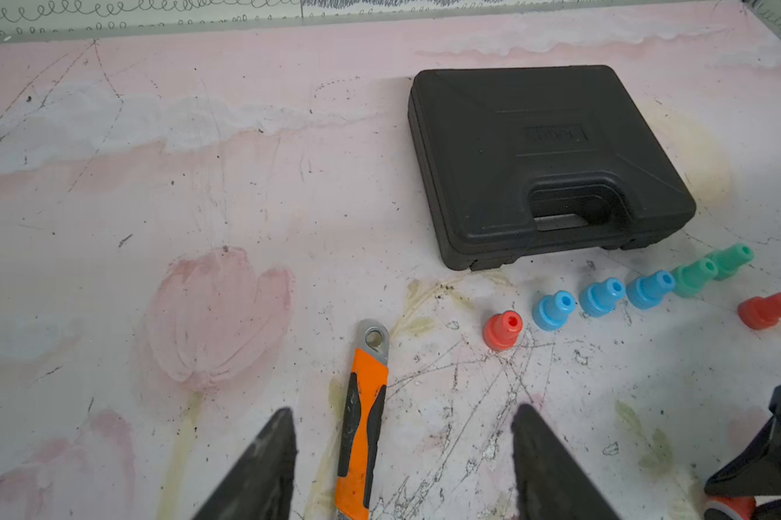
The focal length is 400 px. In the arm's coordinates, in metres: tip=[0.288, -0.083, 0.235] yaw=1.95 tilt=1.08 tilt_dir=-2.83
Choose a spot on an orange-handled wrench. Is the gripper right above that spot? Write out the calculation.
Orange-handled wrench: pixel (363, 443)
Going straight down, the gripper lands at: (369, 474)
Offset right in the image ≈ -0.005 m
Offset up in the image ≈ 0.016 m
Image right, in the arm's axes = (cos(yaw), sin(yaw)) = (cos(1.95), sin(1.95)) = (-0.370, 0.929)
Image up, in the arm's axes = (-sin(yaw), cos(yaw)) = (-0.929, -0.370)
Move = offset right * image right + offset up * image up = -0.005 * (-0.370, 0.929) + 0.016 * (-0.929, -0.370) = (-0.013, -0.011) m
New position = tip + move = (0.288, -0.083) + (-0.013, -0.011) = (0.275, -0.094) m
Length of the move = sqrt((-0.013)^2 + (-0.011)^2) = 0.017 m
Lined up (within 0.02 m)? 0.017 < 0.02, so yes
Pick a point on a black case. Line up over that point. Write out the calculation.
Black case: pixel (537, 155)
Going straight down, the gripper lands at: (369, 474)
Offset right in the image ≈ 0.137 m
Offset up in the image ≈ 0.223 m
Image right, in the arm's axes = (cos(yaw), sin(yaw)) = (cos(1.95), sin(1.95)) = (-0.370, 0.929)
Image up, in the arm's axes = (-sin(yaw), cos(yaw)) = (-0.929, -0.370)
Move = offset right * image right + offset up * image up = 0.137 * (-0.370, 0.929) + 0.223 * (-0.929, -0.370) = (-0.258, 0.045) m
New position = tip + move = (0.288, -0.083) + (-0.258, 0.045) = (0.030, -0.038) m
Length of the move = sqrt((-0.258)^2 + 0.045^2) = 0.262 m
Lined up already (within 0.02 m)? 0.262 >= 0.02, so no
